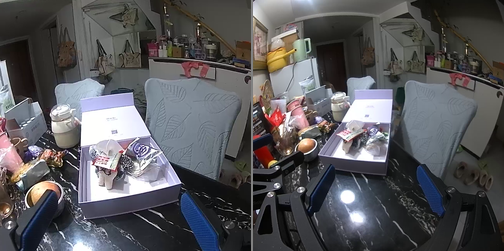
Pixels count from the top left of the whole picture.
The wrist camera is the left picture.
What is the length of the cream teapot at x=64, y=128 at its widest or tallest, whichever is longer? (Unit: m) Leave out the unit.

0.165

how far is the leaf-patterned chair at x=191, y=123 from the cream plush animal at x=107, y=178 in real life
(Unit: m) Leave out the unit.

0.447

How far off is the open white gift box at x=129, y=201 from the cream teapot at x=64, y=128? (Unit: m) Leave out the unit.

0.358

